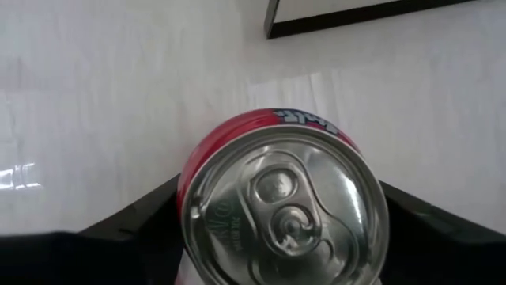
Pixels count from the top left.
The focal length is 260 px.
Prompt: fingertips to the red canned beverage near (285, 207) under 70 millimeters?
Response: yes

